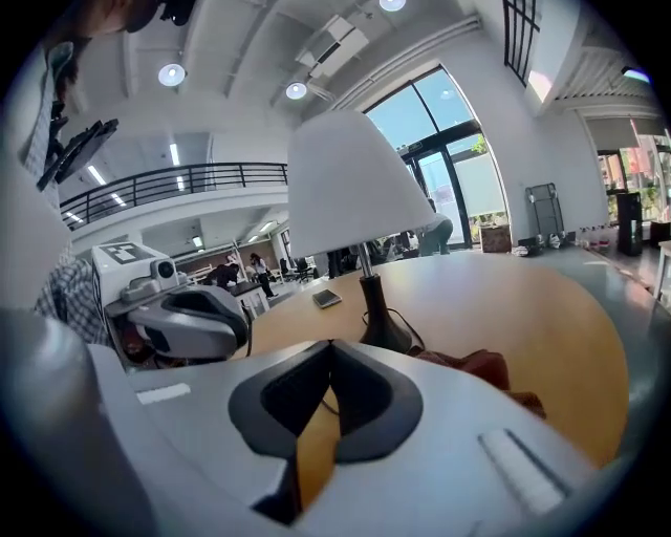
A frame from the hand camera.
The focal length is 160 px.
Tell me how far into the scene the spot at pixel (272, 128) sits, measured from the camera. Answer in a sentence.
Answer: It's about 3.90 m away.
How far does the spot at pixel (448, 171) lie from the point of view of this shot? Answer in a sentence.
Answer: That's 2.62 m.
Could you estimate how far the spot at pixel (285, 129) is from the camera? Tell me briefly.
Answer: Estimated at 4.16 m.
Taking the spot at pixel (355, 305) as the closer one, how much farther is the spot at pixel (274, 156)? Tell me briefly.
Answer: by 3.58 m
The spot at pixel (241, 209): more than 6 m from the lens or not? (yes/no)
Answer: no
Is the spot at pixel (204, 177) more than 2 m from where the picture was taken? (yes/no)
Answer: yes
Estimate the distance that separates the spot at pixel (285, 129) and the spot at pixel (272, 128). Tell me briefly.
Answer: Just about 0.48 m.
